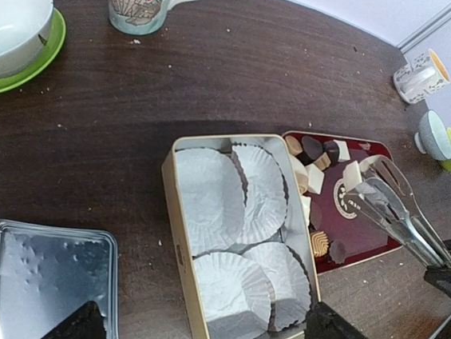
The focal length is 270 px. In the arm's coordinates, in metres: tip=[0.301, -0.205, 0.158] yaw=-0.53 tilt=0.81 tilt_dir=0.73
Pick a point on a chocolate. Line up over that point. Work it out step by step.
Chocolate: at (331, 148)
Going straight down, the gripper lands at: (153, 291)
Error right in the picture ~ 0.204 m
Error up in the picture ~ 0.162 m
Picture right, in the arm's axes = (cos(yaw), sin(yaw)) = (cos(-0.53), sin(-0.53)) = (0.863, -0.506)
Picture up, in the arm's axes = (-sin(yaw), cos(yaw)) = (0.506, 0.863)
Move = error right * picture right + error up * picture up = 0.204 * (0.863, -0.506) + 0.162 * (0.506, 0.863) = (0.258, 0.037) m
Goal = tip + move = (0.301, -0.205) + (0.258, 0.037) = (0.559, -0.168) m
Length of the move = sqrt(0.258**2 + 0.037**2) = 0.261 m
Already lined up (within 0.02 m)? 0.261 >= 0.02, so no
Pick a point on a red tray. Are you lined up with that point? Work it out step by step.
Red tray: at (365, 242)
Going straight down, the gripper lands at: (153, 291)
Error right in the picture ~ 0.281 m
Error up in the picture ~ 0.047 m
Picture right, in the arm's axes = (cos(yaw), sin(yaw)) = (cos(-0.53), sin(-0.53)) = (0.863, -0.506)
Picture up, in the arm's axes = (-sin(yaw), cos(yaw)) = (0.506, 0.863)
Move = error right * picture right + error up * picture up = 0.281 * (0.863, -0.506) + 0.047 * (0.506, 0.863) = (0.266, -0.102) m
Goal = tip + move = (0.301, -0.205) + (0.266, -0.102) = (0.567, -0.307) m
Length of the move = sqrt(0.266**2 + (-0.102)**2) = 0.285 m
Lined up (within 0.02 m)? 0.285 >= 0.02, so no
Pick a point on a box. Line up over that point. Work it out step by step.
Box: at (295, 234)
Going straight down, the gripper lands at: (153, 291)
Error right in the picture ~ 0.133 m
Error up in the picture ~ 0.055 m
Picture right, in the arm's axes = (cos(yaw), sin(yaw)) = (cos(-0.53), sin(-0.53)) = (0.863, -0.506)
Picture up, in the arm's axes = (-sin(yaw), cos(yaw)) = (0.506, 0.863)
Move = error right * picture right + error up * picture up = 0.133 * (0.863, -0.506) + 0.055 * (0.506, 0.863) = (0.143, -0.020) m
Goal = tip + move = (0.301, -0.205) + (0.143, -0.020) = (0.444, -0.225) m
Length of the move = sqrt(0.143**2 + (-0.020)**2) = 0.144 m
Already lined up (within 0.02 m)? 0.144 >= 0.02, so no
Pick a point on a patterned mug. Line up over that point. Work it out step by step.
Patterned mug: at (140, 4)
Going straight down, the gripper lands at: (153, 291)
Error right in the picture ~ -0.050 m
Error up in the picture ~ 0.283 m
Picture right, in the arm's axes = (cos(yaw), sin(yaw)) = (cos(-0.53), sin(-0.53)) = (0.863, -0.506)
Picture up, in the arm's axes = (-sin(yaw), cos(yaw)) = (0.506, 0.863)
Move = error right * picture right + error up * picture up = -0.050 * (0.863, -0.506) + 0.283 * (0.506, 0.863) = (0.100, 0.270) m
Goal = tip + move = (0.301, -0.205) + (0.100, 0.270) = (0.401, 0.065) m
Length of the move = sqrt(0.100**2 + 0.270**2) = 0.288 m
Already lined up (within 0.02 m)? 0.288 >= 0.02, so no
